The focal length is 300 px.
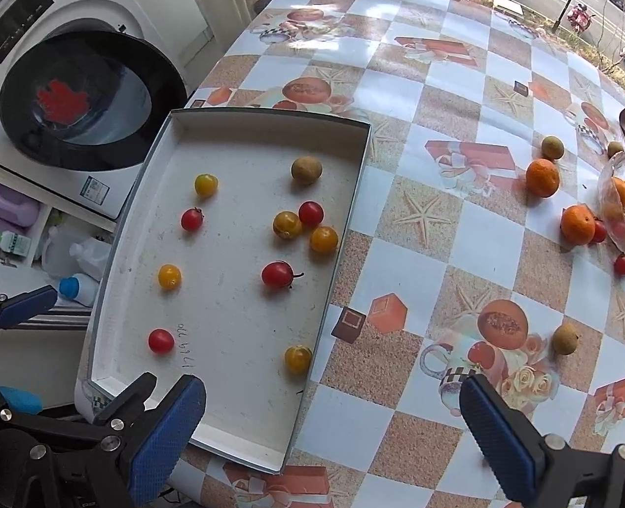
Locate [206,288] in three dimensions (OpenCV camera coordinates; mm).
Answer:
(-93, 28, 252)

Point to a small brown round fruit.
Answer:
[565, 340]

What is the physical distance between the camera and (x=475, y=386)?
0.088m

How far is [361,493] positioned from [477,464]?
0.106 metres

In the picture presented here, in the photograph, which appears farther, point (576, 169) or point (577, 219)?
point (576, 169)

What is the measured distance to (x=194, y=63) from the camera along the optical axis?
3.653 feet

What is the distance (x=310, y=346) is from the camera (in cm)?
23.1

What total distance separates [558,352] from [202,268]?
328 mm

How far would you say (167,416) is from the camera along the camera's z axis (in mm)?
76

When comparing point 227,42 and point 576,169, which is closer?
point 576,169

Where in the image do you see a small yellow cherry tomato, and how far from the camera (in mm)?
[298, 358], 215 mm

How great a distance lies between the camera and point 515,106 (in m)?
0.261

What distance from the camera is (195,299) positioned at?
0.251 meters

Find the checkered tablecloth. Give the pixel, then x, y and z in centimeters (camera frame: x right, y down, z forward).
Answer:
[458,231], at (12.4, -2.2, 23.9)

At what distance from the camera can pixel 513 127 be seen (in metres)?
0.255

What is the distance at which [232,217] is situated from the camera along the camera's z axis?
265 millimetres

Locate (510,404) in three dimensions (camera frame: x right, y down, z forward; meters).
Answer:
(0.171, 0.126, 0.196)

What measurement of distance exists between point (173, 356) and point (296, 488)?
160 mm

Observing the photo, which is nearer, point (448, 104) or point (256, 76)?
point (448, 104)

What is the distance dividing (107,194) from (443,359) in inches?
41.14

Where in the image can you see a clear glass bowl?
(611, 172)
